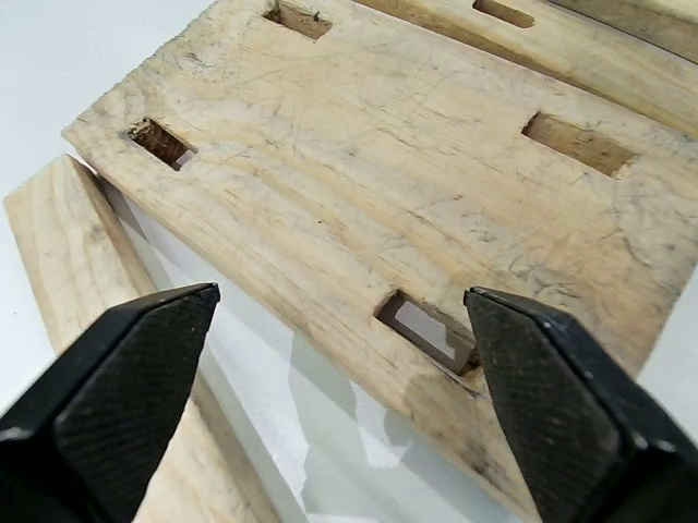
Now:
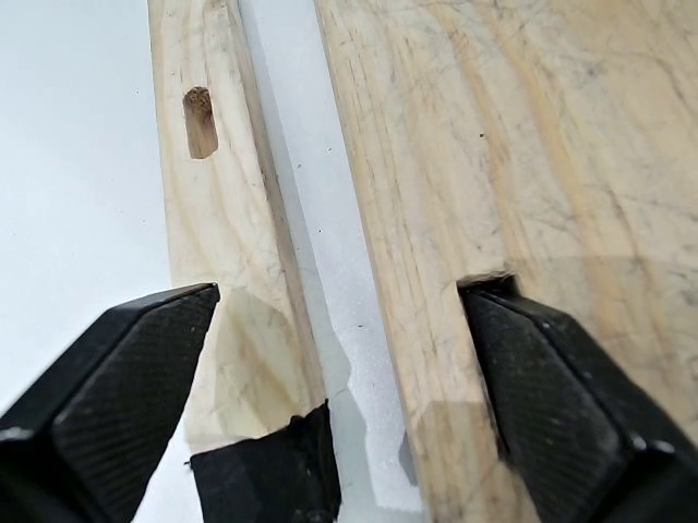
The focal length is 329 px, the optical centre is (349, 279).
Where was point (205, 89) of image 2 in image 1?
hidden
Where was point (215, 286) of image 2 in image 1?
on the gripper
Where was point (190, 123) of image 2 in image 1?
hidden
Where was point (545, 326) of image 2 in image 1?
on the gripper
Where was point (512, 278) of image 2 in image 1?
moved
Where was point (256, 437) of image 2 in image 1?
out of view
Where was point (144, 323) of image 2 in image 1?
on the gripper
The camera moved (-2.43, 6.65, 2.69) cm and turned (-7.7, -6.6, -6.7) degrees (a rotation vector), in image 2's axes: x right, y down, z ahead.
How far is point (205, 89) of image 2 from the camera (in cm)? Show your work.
Same point in image 1: hidden, so can't triangulate
Depth by eye: about 13.6 cm
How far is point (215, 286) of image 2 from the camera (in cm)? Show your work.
Same point in image 1: it moves with the camera, so can't triangulate
Depth by eye: about 9.4 cm
